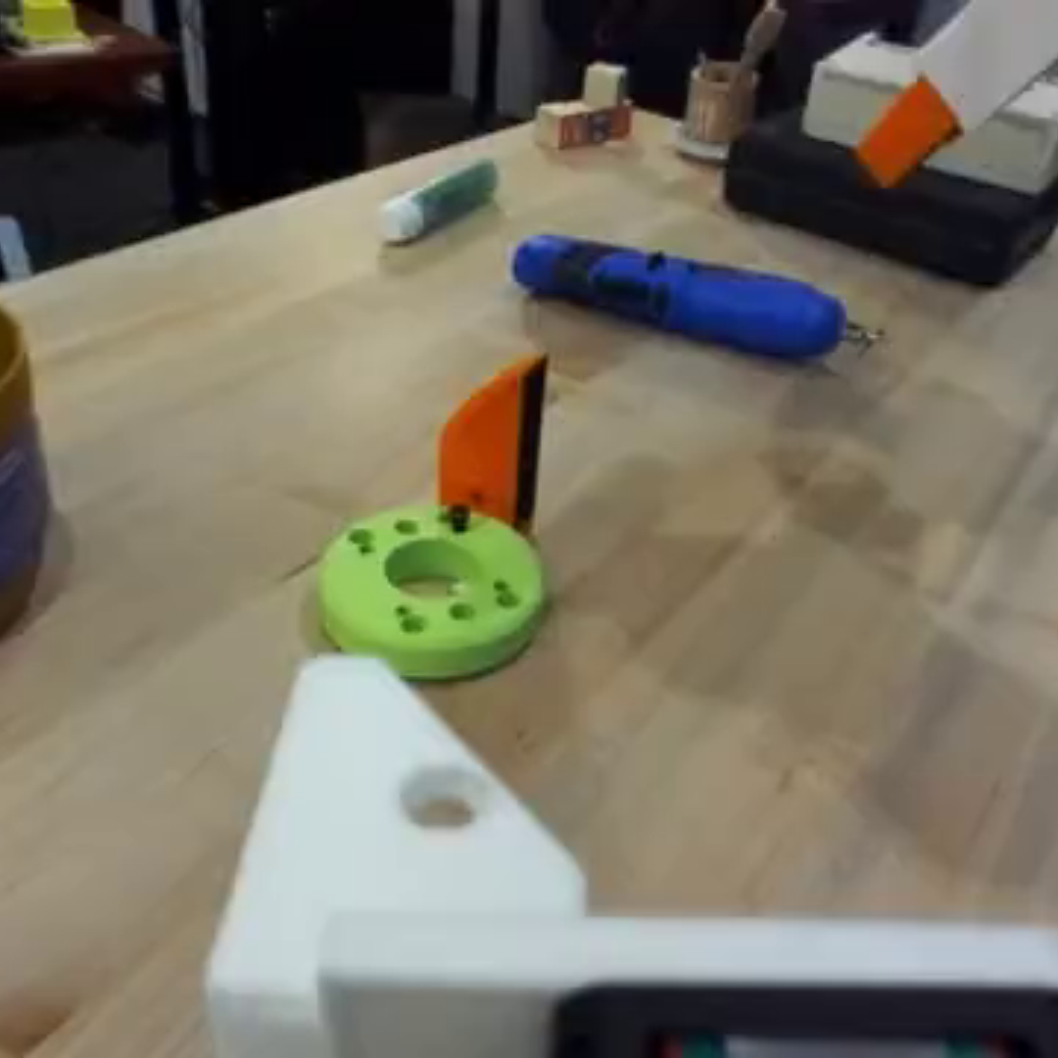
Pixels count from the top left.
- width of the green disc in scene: 8.7 cm.
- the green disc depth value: 43.5 cm.
